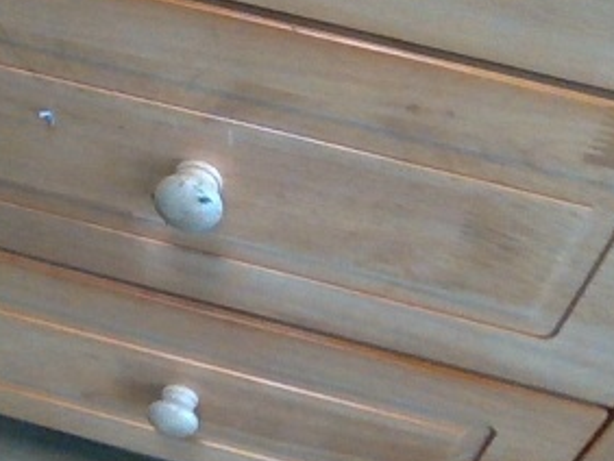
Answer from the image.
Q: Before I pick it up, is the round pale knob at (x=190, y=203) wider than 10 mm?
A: Yes
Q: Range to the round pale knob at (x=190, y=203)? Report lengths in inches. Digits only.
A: 12.2
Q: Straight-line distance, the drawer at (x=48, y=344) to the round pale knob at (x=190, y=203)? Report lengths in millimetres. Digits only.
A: 159
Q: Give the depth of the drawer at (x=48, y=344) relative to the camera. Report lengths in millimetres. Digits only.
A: 431
